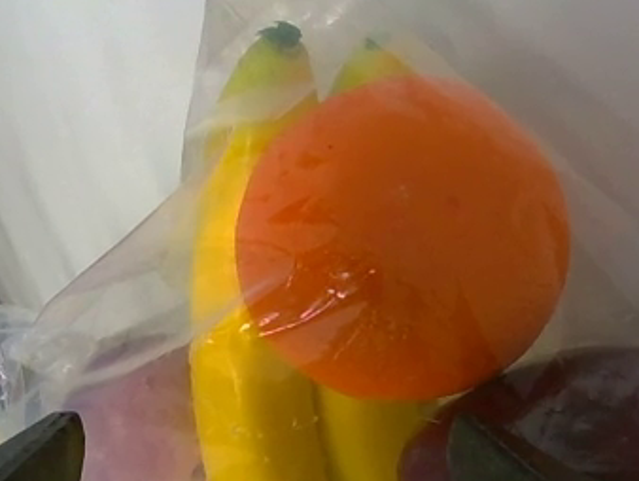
> To swap the banana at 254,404 and the orange at 405,237, which way should someone at the camera slide the banana, right or left?
right
> Which side of the orange at 405,237, right or left as the camera sees it, would you poke so that it slides farther from the banana?
left
